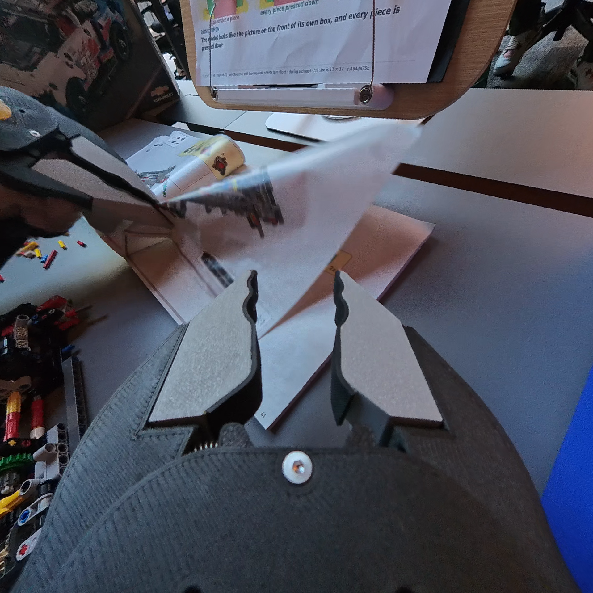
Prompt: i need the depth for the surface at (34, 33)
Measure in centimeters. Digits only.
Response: 45.6

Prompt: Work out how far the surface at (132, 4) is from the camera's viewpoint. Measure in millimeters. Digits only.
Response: 457

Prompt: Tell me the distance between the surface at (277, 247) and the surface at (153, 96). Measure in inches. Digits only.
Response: 24.1

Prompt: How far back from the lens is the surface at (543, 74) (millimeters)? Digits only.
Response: 1414

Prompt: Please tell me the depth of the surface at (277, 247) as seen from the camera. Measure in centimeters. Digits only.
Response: 22.2

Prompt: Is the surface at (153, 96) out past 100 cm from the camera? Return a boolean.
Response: false

